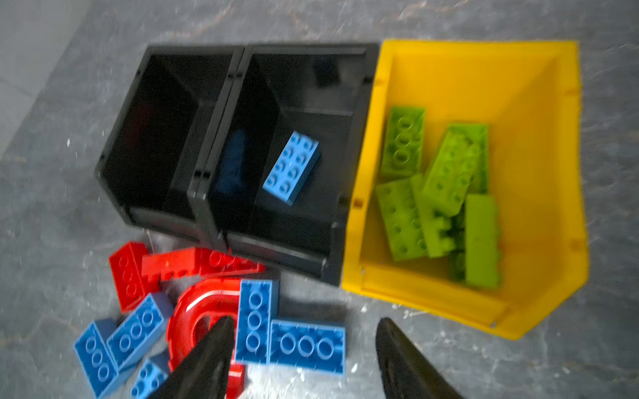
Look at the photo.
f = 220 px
Would you be wrong to say the lime green brick at 447,178 is in neither the centre nor the right of the picture?

yes

Which way should the lime-green brick at 476,130 slide to get closer to the centre of the photo, right or left?

left

